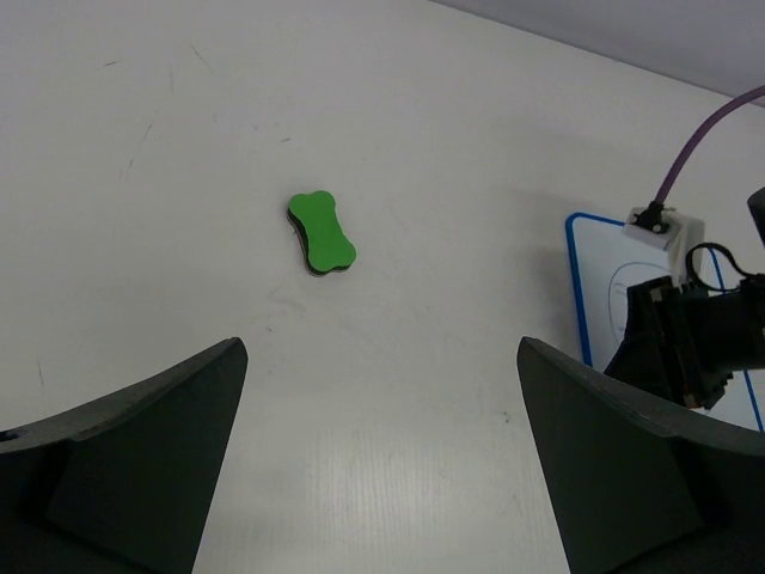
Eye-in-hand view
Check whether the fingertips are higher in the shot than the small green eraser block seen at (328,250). No.
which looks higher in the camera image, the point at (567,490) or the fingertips The fingertips.
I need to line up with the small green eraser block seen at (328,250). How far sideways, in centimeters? 4.6cm left.
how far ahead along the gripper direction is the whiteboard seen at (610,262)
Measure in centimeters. 25.8cm.
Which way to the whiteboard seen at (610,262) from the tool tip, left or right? Right.
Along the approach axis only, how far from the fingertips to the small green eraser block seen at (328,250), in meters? 0.190m.
